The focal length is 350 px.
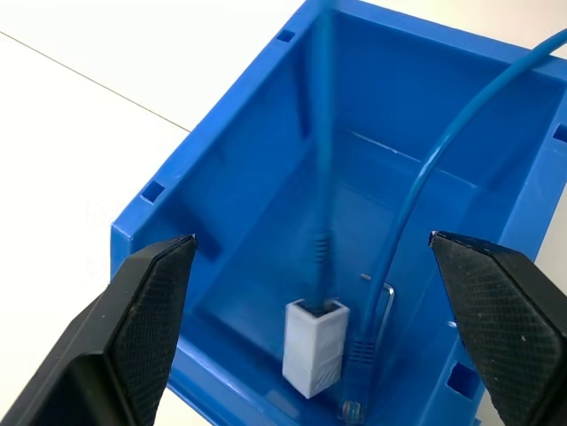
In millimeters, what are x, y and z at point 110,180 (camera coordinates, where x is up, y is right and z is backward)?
(23, -119, -245)

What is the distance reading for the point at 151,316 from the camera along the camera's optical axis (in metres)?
0.069

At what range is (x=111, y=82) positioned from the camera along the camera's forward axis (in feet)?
0.942

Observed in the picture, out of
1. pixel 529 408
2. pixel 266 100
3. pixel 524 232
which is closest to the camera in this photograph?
pixel 529 408

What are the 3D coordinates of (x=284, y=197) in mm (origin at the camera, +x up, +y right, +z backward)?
(9, 4, -213)

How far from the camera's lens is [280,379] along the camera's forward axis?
171 millimetres

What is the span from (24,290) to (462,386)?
243 mm

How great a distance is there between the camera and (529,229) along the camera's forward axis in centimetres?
10.9

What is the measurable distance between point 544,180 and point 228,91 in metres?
0.120

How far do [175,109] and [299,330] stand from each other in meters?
0.192

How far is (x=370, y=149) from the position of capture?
220mm

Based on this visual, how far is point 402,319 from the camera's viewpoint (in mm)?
173

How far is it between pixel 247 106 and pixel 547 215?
0.114 metres

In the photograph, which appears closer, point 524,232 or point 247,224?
point 524,232

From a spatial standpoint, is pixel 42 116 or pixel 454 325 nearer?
pixel 454 325

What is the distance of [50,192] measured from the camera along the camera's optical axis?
0.814 feet

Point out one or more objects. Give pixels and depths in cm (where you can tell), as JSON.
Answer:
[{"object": "bin", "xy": [222, 177]}, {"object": "blue cable", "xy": [321, 177]}, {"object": "white coupler", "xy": [314, 349], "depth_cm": 14.7}]

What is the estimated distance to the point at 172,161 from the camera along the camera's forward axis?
13.3cm
